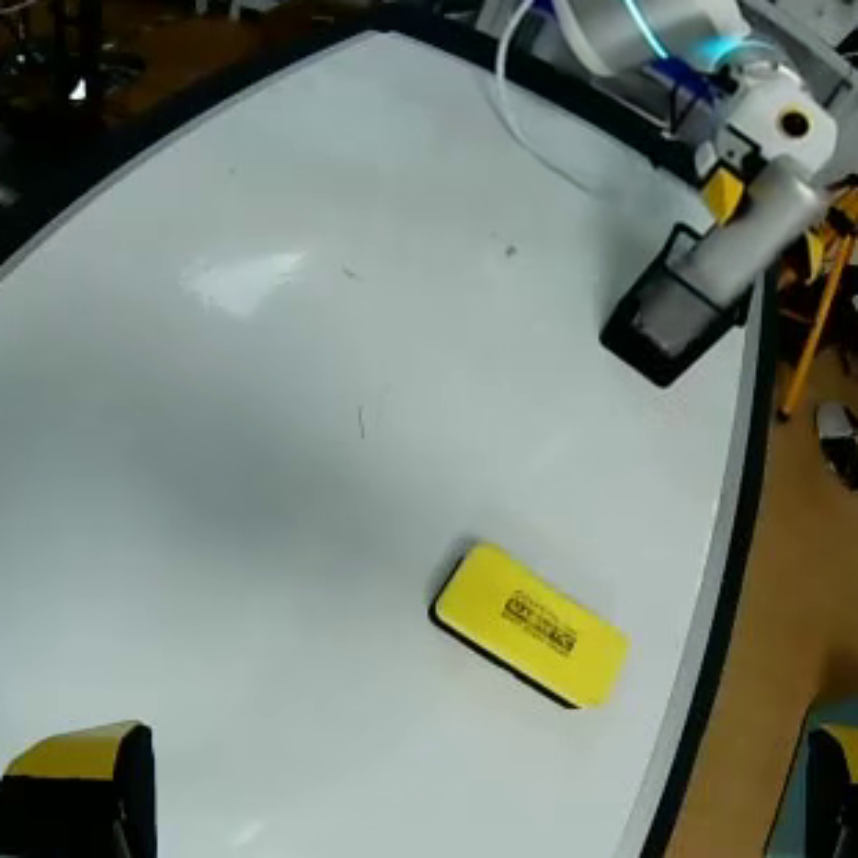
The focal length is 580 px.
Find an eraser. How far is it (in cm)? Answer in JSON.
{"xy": [528, 627], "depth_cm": 31.5}
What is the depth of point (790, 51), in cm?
138.8
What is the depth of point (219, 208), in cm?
38.8
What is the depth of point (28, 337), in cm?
29.7
